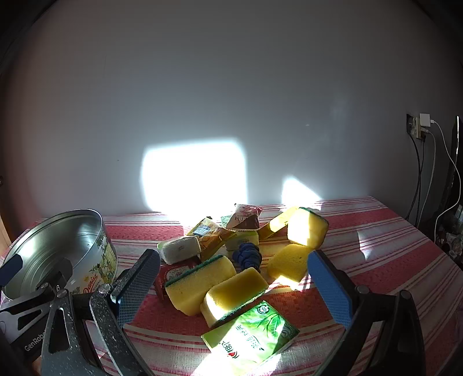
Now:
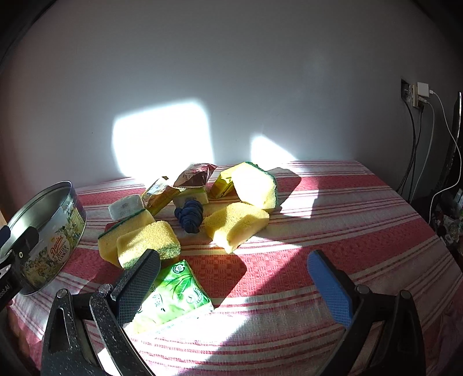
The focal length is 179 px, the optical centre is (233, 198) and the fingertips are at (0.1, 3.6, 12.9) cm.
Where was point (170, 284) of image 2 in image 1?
[261, 324]
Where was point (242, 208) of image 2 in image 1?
[298, 249]
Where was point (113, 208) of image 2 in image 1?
[167, 250]
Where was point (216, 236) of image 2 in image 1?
[281, 276]
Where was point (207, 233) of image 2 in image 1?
[269, 273]
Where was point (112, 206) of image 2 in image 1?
[166, 247]
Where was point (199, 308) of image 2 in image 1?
[291, 339]
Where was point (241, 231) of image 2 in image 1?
[303, 270]
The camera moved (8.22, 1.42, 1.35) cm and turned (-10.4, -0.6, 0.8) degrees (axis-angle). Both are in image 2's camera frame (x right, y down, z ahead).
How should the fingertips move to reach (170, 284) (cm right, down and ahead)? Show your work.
Match in image 1: (261, 324)
Lens distortion: too large to triangulate
Depth ≈ 13.5 cm
Right of the camera ≈ -5.4 cm
Down from the camera ≈ 7.4 cm
From the fingertips = (right, down, depth) - fingertips = (-5.4, 7.4, 13.5) - (0.1, 3.6, 12.9) = (-5.5, 3.8, 0.6) cm
Between the fingers? no
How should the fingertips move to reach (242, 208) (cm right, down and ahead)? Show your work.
Match in image 1: (298, 249)
Lens distortion: too large to triangulate
Depth ≈ 21.9 cm
Right of the camera = (x - centre x) * depth / focal length = (242 - 233) * 21.9 / 179 = 1.1 cm
Down from the camera = (y - centre y) * depth / focal length = (208 - 198) * 21.9 / 179 = 1.2 cm
From the fingertips = (right, down, depth) - fingertips = (1.1, 1.2, 21.9) - (0.1, 3.6, 12.9) = (1.0, -2.4, 9.0) cm
Between the fingers? no
